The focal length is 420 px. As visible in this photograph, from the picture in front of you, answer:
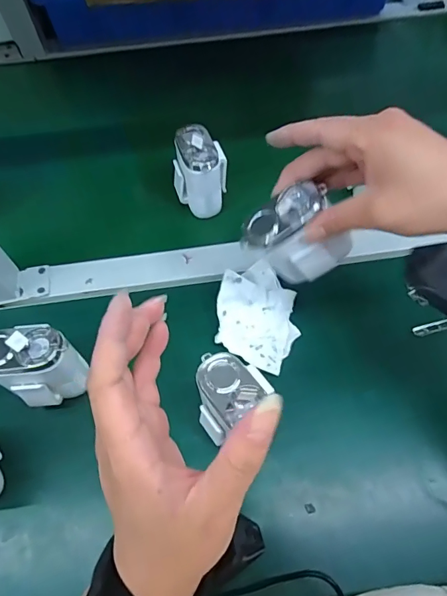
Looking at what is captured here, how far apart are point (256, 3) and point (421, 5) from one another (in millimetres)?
276

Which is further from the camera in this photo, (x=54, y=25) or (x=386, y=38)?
(x=386, y=38)

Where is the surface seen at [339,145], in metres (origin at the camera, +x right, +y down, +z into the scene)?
(0.074, -0.098, 0.273)

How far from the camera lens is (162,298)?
0.244 meters

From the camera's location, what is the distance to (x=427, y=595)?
0.231 meters

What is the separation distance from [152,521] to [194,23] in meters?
0.722

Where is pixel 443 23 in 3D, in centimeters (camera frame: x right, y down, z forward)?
(37.0, -46.2, 71.5)

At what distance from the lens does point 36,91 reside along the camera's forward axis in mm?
651

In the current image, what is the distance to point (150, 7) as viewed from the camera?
25.50 inches

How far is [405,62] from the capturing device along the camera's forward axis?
29.33 inches

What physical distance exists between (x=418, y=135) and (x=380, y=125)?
2.5 centimetres

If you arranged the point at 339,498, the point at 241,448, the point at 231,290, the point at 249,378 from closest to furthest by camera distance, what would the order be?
1. the point at 241,448
2. the point at 249,378
3. the point at 339,498
4. the point at 231,290

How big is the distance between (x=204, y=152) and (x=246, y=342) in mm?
201

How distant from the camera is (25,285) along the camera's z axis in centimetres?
45.4

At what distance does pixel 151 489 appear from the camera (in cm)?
18.6

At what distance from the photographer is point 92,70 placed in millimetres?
683

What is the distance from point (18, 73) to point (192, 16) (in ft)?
0.916

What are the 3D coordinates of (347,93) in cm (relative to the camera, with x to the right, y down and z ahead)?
(22.5, -37.1, 77.2)

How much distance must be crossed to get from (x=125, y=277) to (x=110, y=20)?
452mm

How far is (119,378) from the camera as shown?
202 millimetres

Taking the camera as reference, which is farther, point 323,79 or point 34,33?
point 323,79

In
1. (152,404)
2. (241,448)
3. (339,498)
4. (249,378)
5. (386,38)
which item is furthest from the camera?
(386,38)
